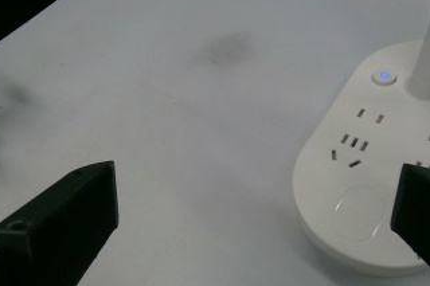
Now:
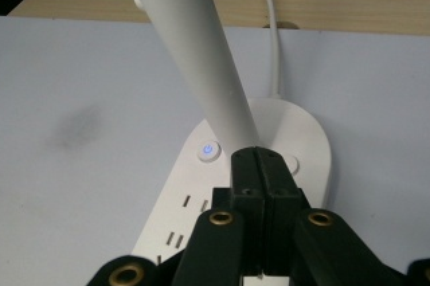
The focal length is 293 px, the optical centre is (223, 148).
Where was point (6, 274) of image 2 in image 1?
[160, 152]
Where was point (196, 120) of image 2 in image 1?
[352, 57]
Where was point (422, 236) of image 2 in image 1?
out of view
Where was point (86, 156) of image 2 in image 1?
[236, 73]
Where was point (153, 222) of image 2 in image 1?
[326, 124]
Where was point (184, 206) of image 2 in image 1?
[359, 116]
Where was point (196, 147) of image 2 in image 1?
[370, 72]
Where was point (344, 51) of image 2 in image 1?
out of view
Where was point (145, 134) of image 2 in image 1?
[297, 63]
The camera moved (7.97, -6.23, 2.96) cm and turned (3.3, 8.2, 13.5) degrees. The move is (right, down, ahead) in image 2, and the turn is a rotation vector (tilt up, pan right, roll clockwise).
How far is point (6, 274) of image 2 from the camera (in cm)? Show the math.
Match in image 1: (160, 152)
Lens distortion: small
Corrected for the turn = (160, 152) rotated by (-3.3, -8.2, -13.5) degrees = (119, 190)
Disparity in x = 119 − 6 = 113 px
Pixels from centre = 119 − 223 = -104 px
Depth = (focal length × move right − pixels from centre × move ahead) / disparity = (293 × 7.97 − (-104) × 2.96) / 113 = (2335.21 − (-307.84)) / 113 = 2643.05 / 113 = 23.4 cm
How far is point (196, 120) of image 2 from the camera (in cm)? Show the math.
Match in image 1: (352, 57)
Lens distortion: small
Corrected for the turn = (352, 57) rotated by (-3.3, -8.2, -13.5) degrees = (282, 58)
Disparity in x = 282 − 196 = 86 px
Pixels from centre = 282 − 223 = 59 px
Depth = (focal length × move right − pixels from centre × move ahead) / disparity = (293 × 7.97 − 59 × 2.96) / 86 = (2335.21 − 174.64) / 86 = 2160.57 / 86 = 25.1 cm
